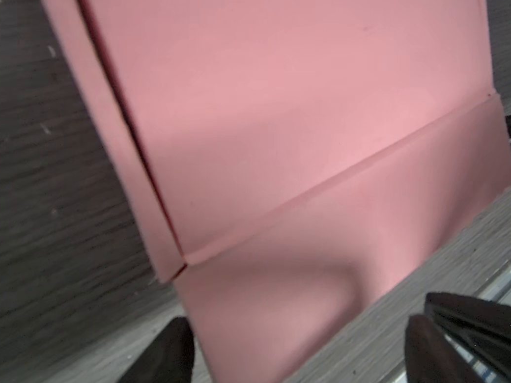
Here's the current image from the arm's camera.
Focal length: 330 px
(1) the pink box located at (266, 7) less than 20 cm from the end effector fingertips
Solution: Yep
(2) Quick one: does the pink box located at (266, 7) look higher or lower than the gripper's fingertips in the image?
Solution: Higher
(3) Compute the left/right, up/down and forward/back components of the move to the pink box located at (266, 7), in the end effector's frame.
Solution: 0.7 cm to the left, 8.1 cm up and 2.8 cm forward
